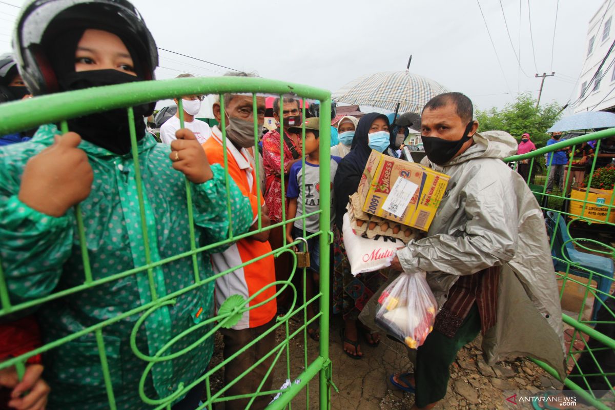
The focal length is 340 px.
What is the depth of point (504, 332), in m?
1.423
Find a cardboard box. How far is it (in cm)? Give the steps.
Pixel: (401, 190)
Edge pixels: (362, 176), (439, 204)
Span in pixels = √((439 − 362)² + (204 − 176)²) = 82 px
Actual span ≈ 31.2 cm
Depth = focal length × actual span ÷ span in pixels = 340 × 31.2 ÷ 82 = 129.4 cm
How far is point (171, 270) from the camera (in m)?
0.863
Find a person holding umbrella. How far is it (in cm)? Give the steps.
Pixel: (342, 274)
Edge pixels: (350, 356), (366, 114)
Span in pixels = √((366 − 350)² + (356 − 114)²) = 243 px
Actual span ≈ 143.5 cm
Depth = focal length × actual span ÷ span in pixels = 340 × 143.5 ÷ 243 = 200.8 cm
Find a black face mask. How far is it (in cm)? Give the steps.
Pixel: (109, 120)
Edge pixels: (81, 72), (129, 150)
Span in pixels = √((129 − 81)² + (150 − 72)²) = 92 px
Actual span ≈ 21.8 cm
Depth = focal length × actual span ÷ span in pixels = 340 × 21.8 ÷ 92 = 80.6 cm
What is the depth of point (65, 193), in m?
0.621
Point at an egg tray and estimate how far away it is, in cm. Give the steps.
Pixel: (377, 224)
Edge pixels: (346, 208), (417, 238)
Span in pixels = √((417 − 346)² + (238 − 208)²) = 77 px
Actual span ≈ 31.1 cm
Depth = focal length × actual span ÷ span in pixels = 340 × 31.1 ÷ 77 = 137.3 cm
